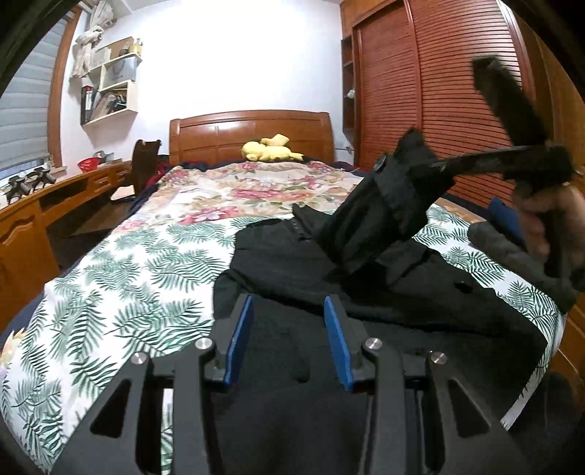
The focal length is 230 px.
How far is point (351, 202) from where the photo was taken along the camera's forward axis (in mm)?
273

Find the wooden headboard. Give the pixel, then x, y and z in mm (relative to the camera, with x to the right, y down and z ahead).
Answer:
(252, 132), at (-327, -963, 1761)

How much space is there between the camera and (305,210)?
2.231ft

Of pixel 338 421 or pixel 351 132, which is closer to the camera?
pixel 338 421

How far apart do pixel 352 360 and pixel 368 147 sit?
1.83 meters

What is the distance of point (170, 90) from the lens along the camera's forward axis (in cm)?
147.1

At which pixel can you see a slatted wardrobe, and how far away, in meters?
(421,91), 0.898 meters

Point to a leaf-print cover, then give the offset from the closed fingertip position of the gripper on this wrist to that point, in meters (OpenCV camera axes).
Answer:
[121, 278], offset (-0.365, 0.041, 0.249)

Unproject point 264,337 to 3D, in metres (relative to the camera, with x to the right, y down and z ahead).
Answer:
(-0.030, 0.111, 0.245)

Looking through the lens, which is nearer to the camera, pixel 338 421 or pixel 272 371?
pixel 338 421

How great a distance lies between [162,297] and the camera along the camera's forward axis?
0.34 meters

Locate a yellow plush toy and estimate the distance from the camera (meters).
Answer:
[271,148], 1.699 meters

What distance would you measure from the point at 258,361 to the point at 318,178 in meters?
1.31

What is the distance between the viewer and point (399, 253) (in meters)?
0.44

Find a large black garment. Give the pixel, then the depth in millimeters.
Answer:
[293,263], 421 millimeters

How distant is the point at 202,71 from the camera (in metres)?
1.48

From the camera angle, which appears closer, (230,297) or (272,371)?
(272,371)

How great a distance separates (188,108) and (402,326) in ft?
7.11

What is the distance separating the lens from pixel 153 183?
122.8 centimetres

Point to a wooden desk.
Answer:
[33, 219]

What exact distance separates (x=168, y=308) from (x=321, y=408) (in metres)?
0.28

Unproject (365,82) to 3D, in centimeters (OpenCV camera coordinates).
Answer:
(60.8, -131.1, 141.0)

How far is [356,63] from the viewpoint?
1365 mm
